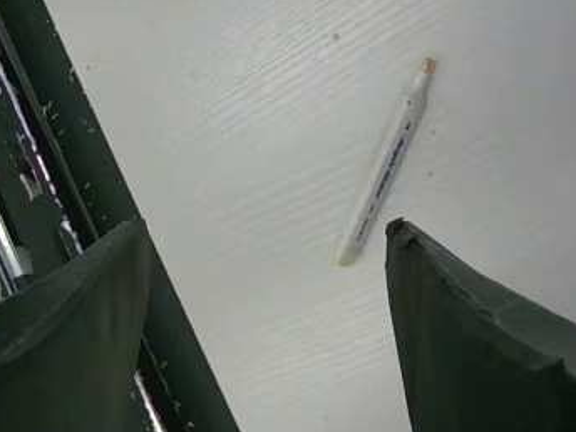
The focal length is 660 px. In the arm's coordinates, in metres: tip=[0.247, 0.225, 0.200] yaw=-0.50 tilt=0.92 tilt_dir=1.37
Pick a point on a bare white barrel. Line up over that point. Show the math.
Bare white barrel: pixel (387, 163)
Where the gripper would land: (405, 181)
Error right in the image ≈ -0.007 m
Error up in the image ≈ 0.009 m
Image right, in the arm's axes = (cos(yaw), sin(yaw)) = (cos(-0.50), sin(-0.50)) = (0.878, -0.479)
Image up, in the arm's axes = (-sin(yaw), cos(yaw)) = (0.479, 0.878)
Move = error right · image right + error up · image up = -0.007 · (0.878, -0.479) + 0.009 · (0.479, 0.878) = (-0.002, 0.011) m
Goal = tip + move = (0.247, 0.225) + (-0.002, 0.011) = (0.245, 0.236) m
Distance to move = √((-0.002)² + 0.011²) = 0.011 m
Lined up already (within 0.02 m)? 0.011 < 0.02, so yes
